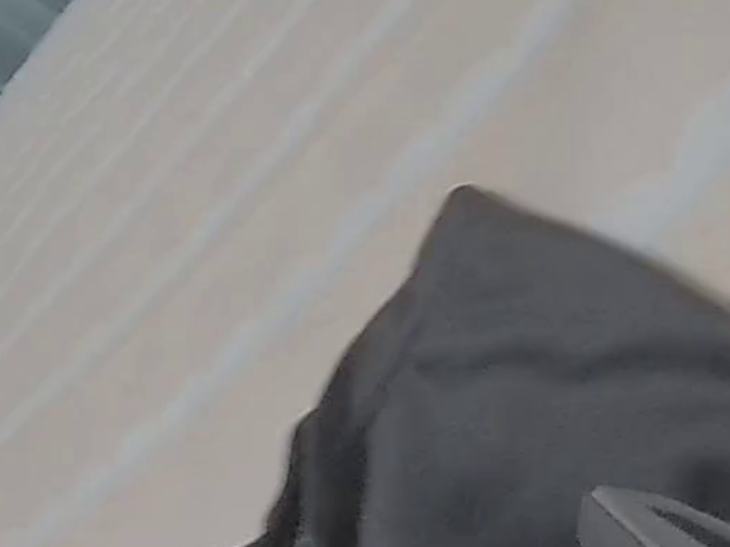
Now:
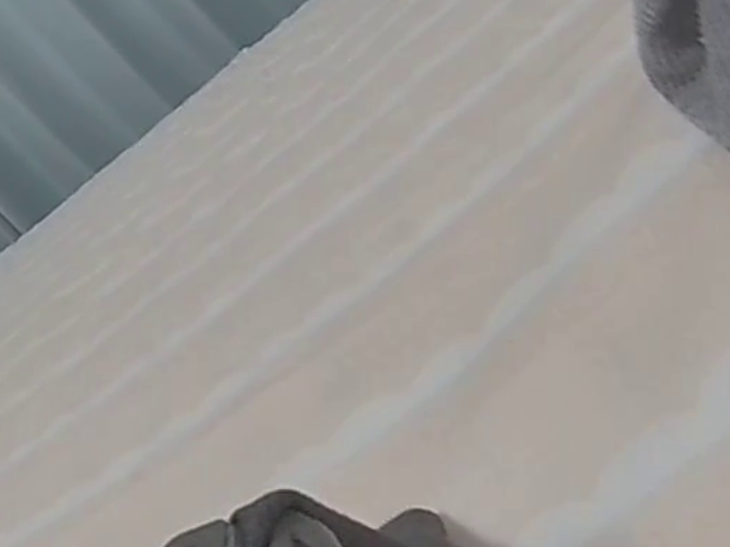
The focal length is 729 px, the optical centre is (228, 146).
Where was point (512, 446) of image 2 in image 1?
[651, 50]
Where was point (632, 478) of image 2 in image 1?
out of view
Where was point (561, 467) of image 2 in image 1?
[711, 51]
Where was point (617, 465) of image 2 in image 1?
out of view
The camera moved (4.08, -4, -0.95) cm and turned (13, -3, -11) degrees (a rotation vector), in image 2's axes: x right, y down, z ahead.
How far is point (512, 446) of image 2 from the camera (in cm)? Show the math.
In image 1: (651, 50)
Lens distortion: too large to triangulate
Depth ≈ 16.5 cm
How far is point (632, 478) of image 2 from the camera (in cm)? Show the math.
In image 1: out of view, so can't triangulate
Depth ≈ 13.4 cm
